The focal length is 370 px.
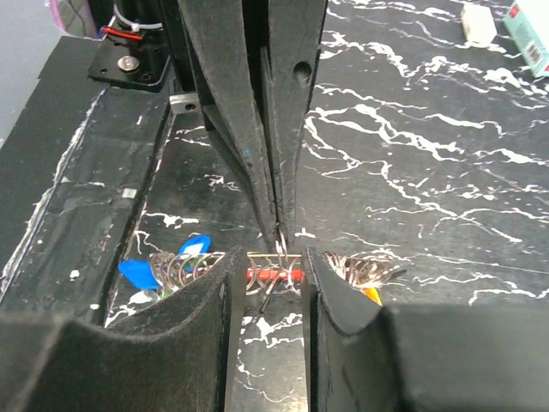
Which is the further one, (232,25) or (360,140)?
(360,140)

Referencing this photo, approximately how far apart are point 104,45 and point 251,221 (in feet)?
0.80

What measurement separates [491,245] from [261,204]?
0.818 ft

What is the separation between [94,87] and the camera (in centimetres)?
36.0

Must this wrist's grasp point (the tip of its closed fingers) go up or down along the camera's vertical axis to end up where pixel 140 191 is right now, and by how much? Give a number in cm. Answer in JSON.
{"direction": "up", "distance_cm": 3.1}

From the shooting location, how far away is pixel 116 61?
14.69 inches

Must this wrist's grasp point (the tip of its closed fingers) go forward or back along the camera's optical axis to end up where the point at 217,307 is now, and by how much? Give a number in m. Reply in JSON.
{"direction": "back", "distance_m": 0.052}

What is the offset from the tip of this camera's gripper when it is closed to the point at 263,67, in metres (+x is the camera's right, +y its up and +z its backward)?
(-0.003, 0.075, -0.002)

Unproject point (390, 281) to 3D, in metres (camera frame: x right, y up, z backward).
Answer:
(0.093, -0.060, -0.291)

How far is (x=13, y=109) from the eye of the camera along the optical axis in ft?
1.11

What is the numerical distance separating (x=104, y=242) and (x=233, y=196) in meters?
0.11

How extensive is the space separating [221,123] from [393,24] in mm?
381

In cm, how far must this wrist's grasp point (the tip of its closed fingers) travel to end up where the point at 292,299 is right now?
13.8

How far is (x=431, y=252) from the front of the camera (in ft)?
1.01

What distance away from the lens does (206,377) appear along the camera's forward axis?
0.08 meters

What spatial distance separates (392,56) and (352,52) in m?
0.05

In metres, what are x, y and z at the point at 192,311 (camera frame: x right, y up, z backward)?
(-0.018, -0.023, -0.081)

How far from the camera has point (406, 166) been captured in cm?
35.0

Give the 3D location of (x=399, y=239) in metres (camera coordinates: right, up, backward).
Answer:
(0.106, -0.029, -0.310)

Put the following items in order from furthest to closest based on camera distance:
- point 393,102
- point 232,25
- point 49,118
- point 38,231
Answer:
point 393,102, point 49,118, point 38,231, point 232,25

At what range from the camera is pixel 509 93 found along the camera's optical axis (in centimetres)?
41.9

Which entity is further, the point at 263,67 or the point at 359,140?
the point at 359,140

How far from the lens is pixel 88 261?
0.28 metres

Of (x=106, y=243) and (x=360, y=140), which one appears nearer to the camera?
(x=106, y=243)

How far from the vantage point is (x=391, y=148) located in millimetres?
360

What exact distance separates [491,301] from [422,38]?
0.33 metres

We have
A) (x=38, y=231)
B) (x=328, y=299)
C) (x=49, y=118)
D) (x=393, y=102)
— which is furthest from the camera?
(x=393, y=102)
